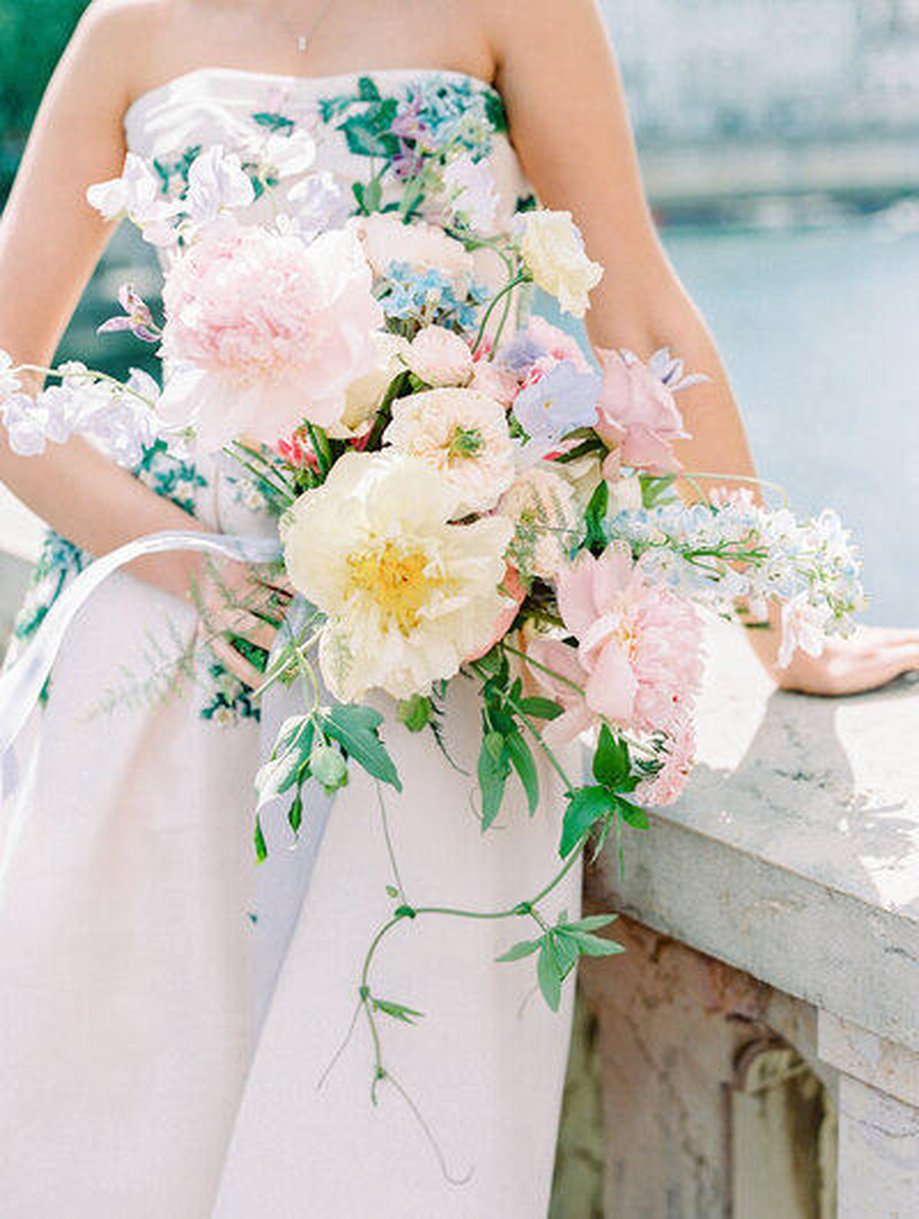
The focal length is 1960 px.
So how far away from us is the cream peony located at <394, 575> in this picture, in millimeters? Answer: That's 1263 mm.
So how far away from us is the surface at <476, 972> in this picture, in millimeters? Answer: That's 1581 mm.
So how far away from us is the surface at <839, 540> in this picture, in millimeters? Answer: That's 1402 mm.
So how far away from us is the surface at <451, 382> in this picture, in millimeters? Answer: That's 1358 mm.
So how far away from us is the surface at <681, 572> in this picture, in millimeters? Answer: That's 1377 mm.
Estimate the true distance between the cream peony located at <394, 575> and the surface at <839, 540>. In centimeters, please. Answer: Straight line: 34.5 cm.
